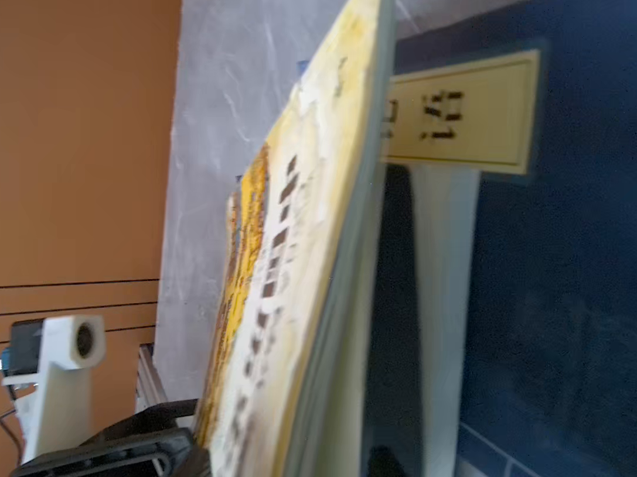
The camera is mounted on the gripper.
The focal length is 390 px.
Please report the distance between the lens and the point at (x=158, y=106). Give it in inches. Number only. 19.4
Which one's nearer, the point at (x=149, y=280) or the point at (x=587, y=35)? point at (x=587, y=35)
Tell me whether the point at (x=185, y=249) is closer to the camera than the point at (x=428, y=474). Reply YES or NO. NO
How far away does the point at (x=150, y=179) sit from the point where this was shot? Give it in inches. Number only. 20.2
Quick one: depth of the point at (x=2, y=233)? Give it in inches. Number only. 17.3
